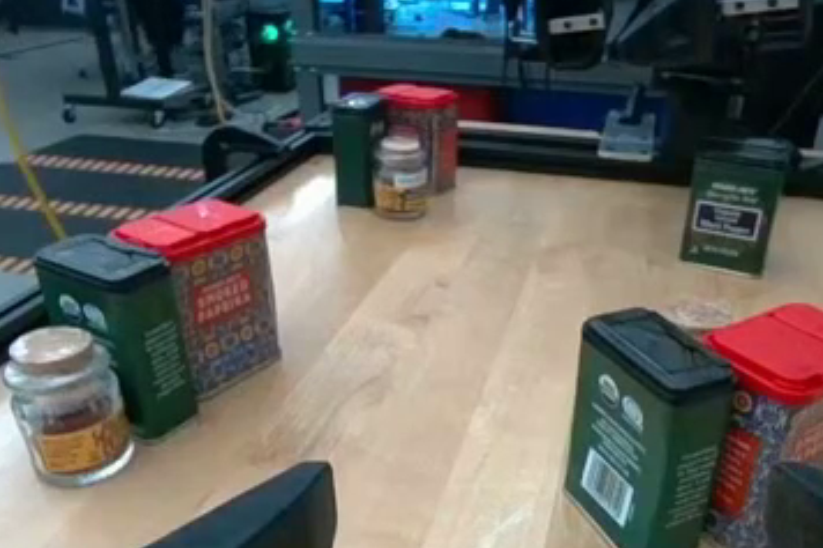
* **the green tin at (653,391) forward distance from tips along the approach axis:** 0.14 m
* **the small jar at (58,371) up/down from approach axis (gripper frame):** 0.04 m down
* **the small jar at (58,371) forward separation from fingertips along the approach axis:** 0.18 m
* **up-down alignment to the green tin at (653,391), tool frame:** 0.04 m down
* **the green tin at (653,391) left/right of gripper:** right
